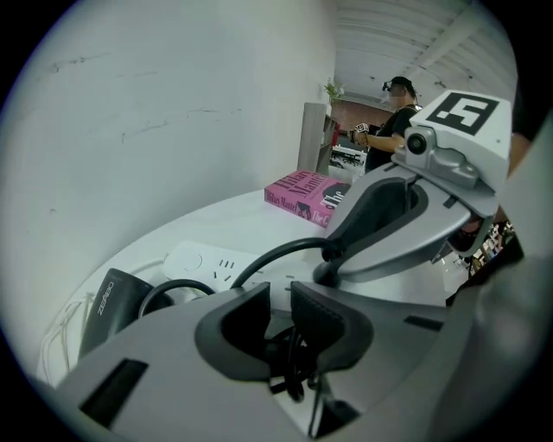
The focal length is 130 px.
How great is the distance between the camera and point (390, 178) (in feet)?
0.298

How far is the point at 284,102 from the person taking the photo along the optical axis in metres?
0.460

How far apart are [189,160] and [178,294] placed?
10.35 inches

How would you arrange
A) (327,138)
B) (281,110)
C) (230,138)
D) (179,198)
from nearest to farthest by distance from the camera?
(179,198) → (230,138) → (281,110) → (327,138)

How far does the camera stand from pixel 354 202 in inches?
3.98

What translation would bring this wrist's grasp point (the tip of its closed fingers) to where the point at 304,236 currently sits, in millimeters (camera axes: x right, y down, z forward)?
(34, -28, 96)

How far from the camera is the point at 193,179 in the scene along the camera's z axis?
268mm

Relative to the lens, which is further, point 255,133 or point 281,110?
point 281,110

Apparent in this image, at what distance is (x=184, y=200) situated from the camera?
0.862 ft

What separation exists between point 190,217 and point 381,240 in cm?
27.8

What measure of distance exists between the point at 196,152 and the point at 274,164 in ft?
1.321

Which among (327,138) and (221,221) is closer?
(221,221)

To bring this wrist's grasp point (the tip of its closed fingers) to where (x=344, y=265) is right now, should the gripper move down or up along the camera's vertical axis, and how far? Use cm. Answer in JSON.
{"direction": "up", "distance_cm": 2.5}

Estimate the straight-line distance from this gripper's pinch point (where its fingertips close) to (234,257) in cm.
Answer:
6.2

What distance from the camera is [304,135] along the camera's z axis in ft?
2.487

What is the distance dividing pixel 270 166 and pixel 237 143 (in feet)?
0.781

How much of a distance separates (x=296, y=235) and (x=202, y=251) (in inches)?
5.39

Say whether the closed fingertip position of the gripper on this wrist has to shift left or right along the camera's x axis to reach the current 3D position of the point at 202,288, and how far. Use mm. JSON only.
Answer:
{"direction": "left", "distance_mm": 83}

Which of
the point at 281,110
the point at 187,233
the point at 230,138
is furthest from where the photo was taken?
the point at 281,110

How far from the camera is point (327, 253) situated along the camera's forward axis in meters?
0.092

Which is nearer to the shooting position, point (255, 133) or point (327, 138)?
point (255, 133)

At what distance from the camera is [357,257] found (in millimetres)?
73

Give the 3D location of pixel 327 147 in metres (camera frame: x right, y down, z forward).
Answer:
(0.496, -0.734, 1.156)

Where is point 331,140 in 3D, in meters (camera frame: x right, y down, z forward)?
(0.542, -0.821, 1.154)

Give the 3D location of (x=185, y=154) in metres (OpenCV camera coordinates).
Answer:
(-0.197, -0.140, 0.225)

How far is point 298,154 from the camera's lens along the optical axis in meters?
0.848

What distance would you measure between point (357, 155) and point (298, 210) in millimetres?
3889
